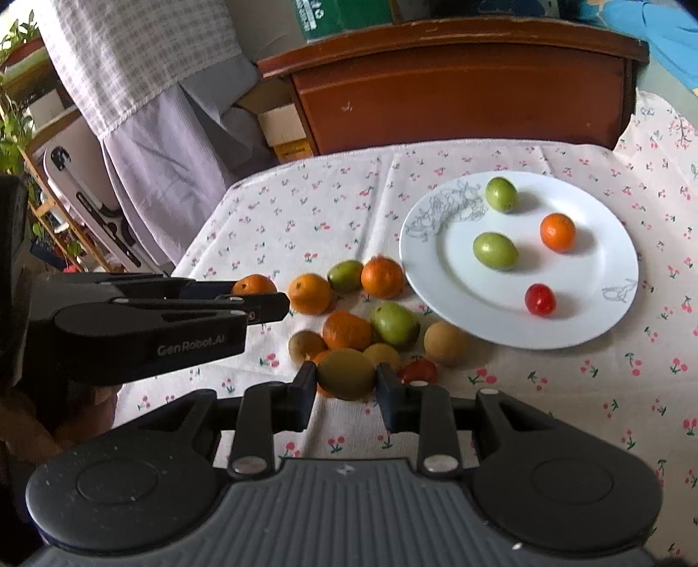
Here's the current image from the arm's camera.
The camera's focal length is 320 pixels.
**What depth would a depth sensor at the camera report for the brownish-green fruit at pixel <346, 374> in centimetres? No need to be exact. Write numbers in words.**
thirteen centimetres

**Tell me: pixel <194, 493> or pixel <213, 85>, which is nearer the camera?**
pixel <194, 493>

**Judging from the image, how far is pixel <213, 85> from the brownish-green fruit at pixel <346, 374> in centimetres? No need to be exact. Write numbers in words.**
sixty-two centimetres

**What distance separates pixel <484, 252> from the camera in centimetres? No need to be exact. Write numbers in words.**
twenty-two centimetres

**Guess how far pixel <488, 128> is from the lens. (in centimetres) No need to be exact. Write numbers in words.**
thirty-five centimetres

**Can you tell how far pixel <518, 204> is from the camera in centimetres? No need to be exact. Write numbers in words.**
twenty-seven centimetres

